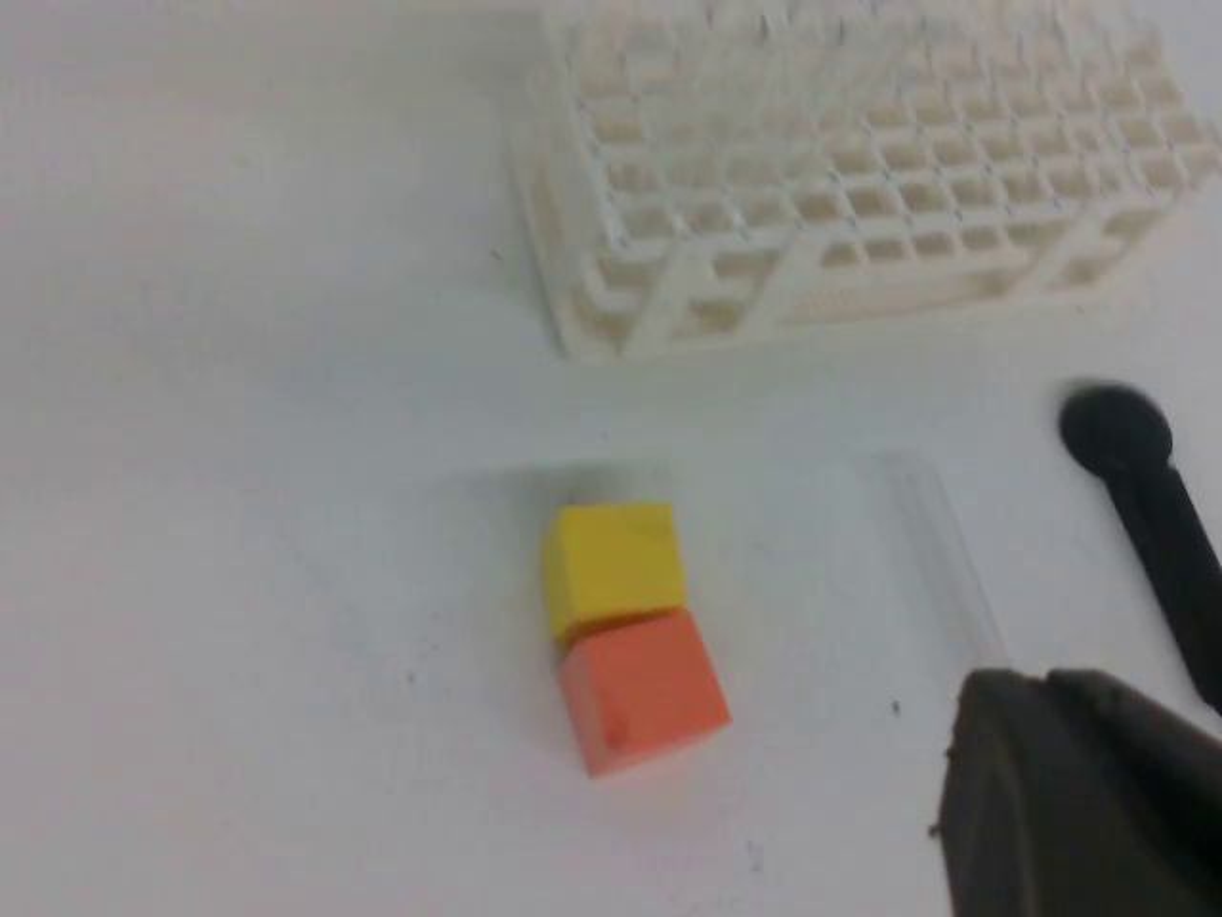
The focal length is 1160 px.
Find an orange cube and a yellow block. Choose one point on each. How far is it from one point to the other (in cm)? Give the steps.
Orange cube: at (642, 692), depth ≈ 33.1 cm
Yellow block: at (613, 564), depth ≈ 34.8 cm
Difference across the image ≈ 3.6 cm
Depth difference = 34.8 − 33.1 = 1.7 cm
Total distance = √(difference across the image² + depth difference²) = √(3.6² + 1.7²) = 4.0 cm
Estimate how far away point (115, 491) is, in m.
0.368
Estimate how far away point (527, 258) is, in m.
0.444
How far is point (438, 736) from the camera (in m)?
0.343
